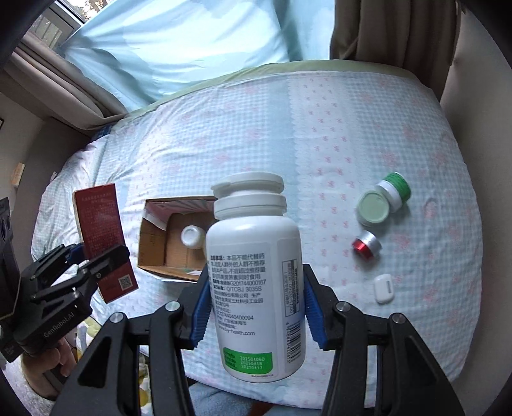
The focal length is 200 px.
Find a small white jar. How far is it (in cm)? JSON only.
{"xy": [191, 236], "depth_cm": 44.0}
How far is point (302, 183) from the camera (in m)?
0.435
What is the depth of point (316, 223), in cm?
40.9
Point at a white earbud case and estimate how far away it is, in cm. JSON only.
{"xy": [384, 288], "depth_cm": 31.6}
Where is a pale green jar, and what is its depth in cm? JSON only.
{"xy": [373, 208], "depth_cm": 34.0}
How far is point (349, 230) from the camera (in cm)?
38.4
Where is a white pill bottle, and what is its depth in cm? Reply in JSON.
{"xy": [254, 272], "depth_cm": 8.1}
